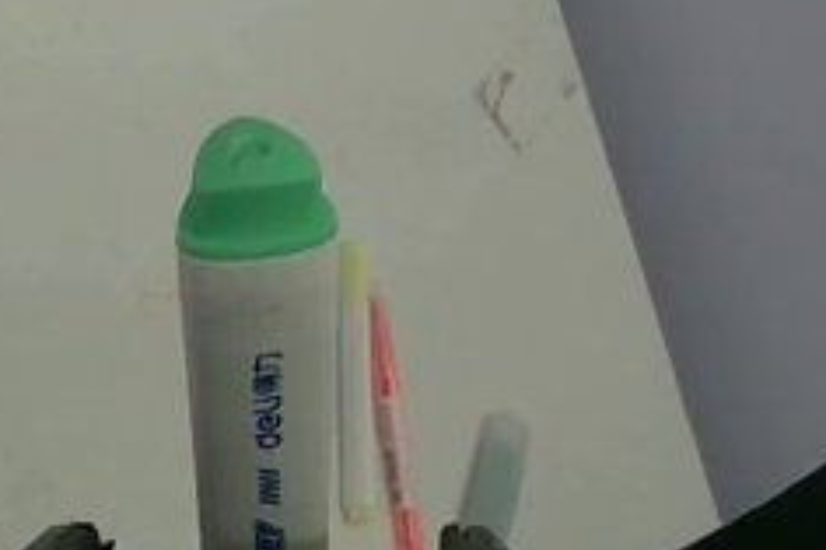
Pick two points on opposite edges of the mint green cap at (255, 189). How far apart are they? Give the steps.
Actual span ≈ 1.1 cm
Edges: (190, 189), (320, 189)
Span in pixels = 320 - 190 = 130 px
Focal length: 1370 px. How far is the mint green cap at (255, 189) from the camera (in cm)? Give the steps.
Depth = focal length × actual span / span in pixels = 1370 × 1.1 / 130 = 11.6 cm
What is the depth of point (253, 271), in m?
0.12
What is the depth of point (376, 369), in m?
0.59
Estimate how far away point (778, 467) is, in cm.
80.4
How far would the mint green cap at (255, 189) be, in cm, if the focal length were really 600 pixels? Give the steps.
Depth = focal length × actual span / span in pixels = 600 × 1.1 / 130 = 5.1 cm
